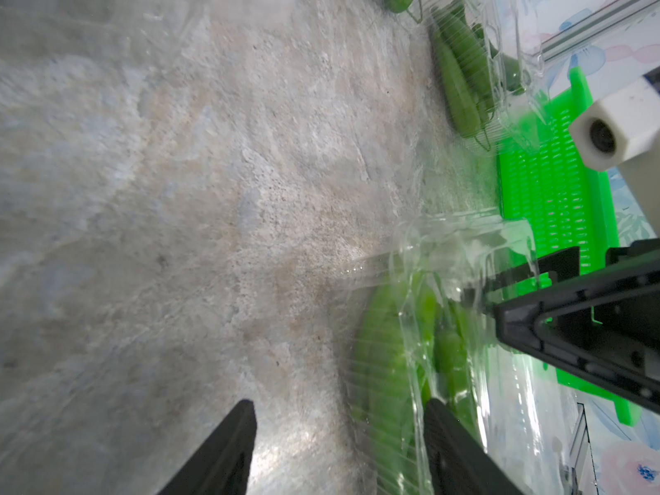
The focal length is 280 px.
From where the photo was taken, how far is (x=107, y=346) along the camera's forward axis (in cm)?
8.9

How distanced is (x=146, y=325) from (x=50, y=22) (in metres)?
0.09

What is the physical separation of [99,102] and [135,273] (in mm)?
55

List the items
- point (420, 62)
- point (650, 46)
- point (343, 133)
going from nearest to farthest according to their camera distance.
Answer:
point (343, 133), point (420, 62), point (650, 46)

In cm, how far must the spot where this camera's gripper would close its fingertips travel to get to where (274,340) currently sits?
4.4

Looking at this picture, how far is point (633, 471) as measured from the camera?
510 mm

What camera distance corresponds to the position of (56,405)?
80mm

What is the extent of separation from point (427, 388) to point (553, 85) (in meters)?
0.78

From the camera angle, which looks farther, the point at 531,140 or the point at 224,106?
the point at 531,140

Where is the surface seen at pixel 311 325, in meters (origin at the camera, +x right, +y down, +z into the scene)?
(-0.009, 0.037, 0.139)

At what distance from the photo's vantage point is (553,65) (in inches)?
23.97

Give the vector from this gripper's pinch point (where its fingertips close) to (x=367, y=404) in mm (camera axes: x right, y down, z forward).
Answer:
(15, 24, 46)

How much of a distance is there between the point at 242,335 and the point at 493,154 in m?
0.37

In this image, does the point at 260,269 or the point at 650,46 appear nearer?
the point at 260,269

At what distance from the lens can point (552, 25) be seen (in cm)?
55.5

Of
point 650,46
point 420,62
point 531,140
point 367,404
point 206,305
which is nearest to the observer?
point 206,305

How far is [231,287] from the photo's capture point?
11.6 cm

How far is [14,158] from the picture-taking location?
0.08m

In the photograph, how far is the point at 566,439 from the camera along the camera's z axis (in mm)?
434

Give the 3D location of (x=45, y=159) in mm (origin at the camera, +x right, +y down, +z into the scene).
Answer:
(-84, -24, 86)

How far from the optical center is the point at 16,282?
7.9 cm

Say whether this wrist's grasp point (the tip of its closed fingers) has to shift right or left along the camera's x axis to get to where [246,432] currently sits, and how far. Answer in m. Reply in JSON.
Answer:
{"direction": "left", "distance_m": 0.029}

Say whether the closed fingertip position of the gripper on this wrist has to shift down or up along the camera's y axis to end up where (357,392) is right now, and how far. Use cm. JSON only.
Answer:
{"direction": "down", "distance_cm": 2.0}

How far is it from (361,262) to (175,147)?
0.354ft

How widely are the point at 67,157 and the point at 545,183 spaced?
0.40m

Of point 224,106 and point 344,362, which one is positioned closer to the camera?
point 224,106

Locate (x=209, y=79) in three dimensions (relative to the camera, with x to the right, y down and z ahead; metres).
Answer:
(-0.052, -0.068, 0.122)
